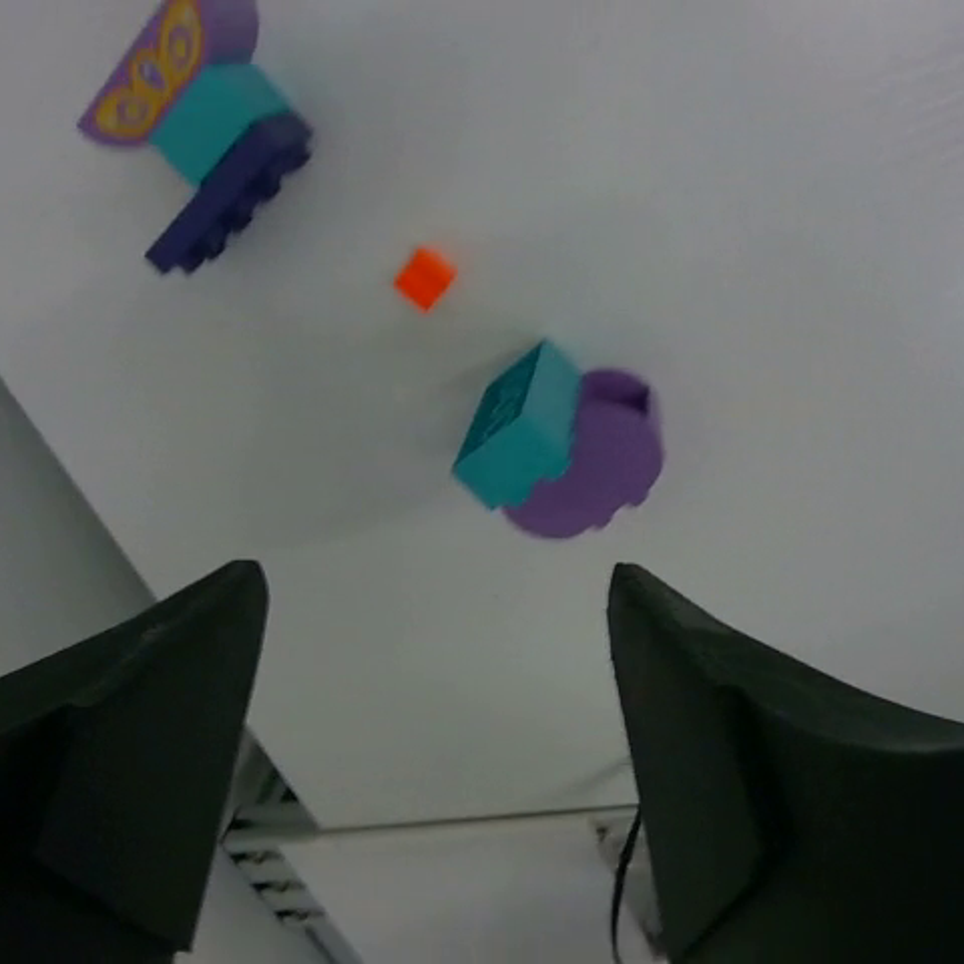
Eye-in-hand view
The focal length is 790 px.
(1) State whether the teal brick seen at <213, 111> lies to the right or left of the tiny orange brick seen at <424, 280> as seen in the image.
Solution: left
(2) If the gripper travels 30 centimetres the way it's pointing, do its fingertips stop short of the point level with the tiny orange brick seen at <424, 280>? Reply YES or NO.
Solution: NO
(3) Picture the gripper moving 10 centimetres forward the way it points: would its fingertips end up short of the teal brick seen at <213, 111>? Reply YES or NO.
Solution: YES
